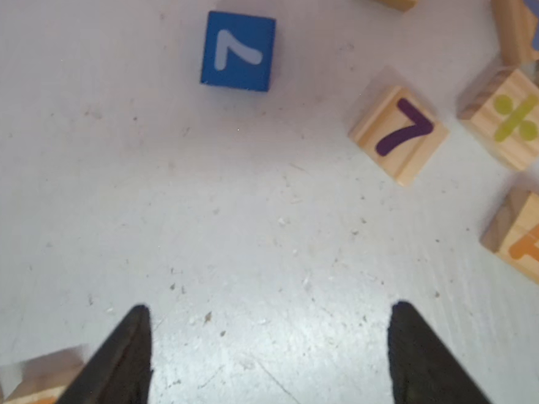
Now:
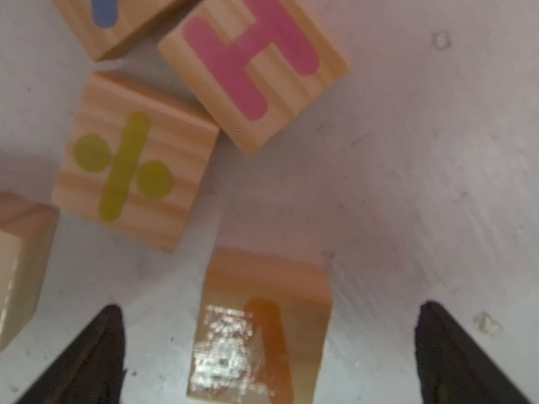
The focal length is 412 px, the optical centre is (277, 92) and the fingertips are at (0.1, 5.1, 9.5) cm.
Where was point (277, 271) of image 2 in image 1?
out of view
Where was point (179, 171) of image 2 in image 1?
out of view
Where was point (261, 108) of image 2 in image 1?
out of view
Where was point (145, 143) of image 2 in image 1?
[530, 111]
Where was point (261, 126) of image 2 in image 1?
out of view
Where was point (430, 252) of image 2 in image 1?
out of view
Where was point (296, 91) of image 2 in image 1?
out of view
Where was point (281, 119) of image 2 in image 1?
out of view
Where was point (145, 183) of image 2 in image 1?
[522, 130]
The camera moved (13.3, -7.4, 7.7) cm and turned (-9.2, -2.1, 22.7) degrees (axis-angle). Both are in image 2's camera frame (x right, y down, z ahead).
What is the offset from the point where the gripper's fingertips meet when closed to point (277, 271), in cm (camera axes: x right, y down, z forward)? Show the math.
In image 1: out of view, so can't triangulate
Depth ≈ 10.1 cm
Right of the camera ≈ 0.0 cm
Down from the camera ≈ 4.1 cm
Offset = (right, down, depth) - fingertips = (0.0, 4.1, 10.1) - (0.1, 5.1, 9.5) = (-0.1, -1.0, 0.6) cm
Between the fingers? maybe
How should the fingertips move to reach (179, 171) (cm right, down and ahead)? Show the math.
In image 1: out of view, so can't triangulate
Depth ≈ 9.2 cm
Right of the camera ≈ -2.2 cm
Down from the camera ≈ 1.6 cm
Offset = (right, down, depth) - fingertips = (-2.2, 1.6, 9.2) - (0.1, 5.1, 9.5) = (-2.3, -3.5, -0.3) cm
Between the fingers? no
